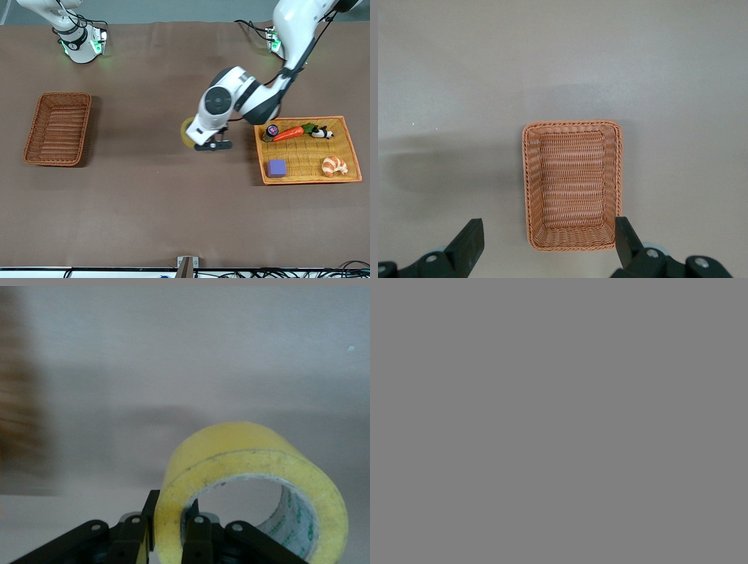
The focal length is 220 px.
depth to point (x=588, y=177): 60.6 cm.
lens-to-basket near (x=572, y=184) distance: 61.0 cm.
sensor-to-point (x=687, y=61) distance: 56.3 cm.
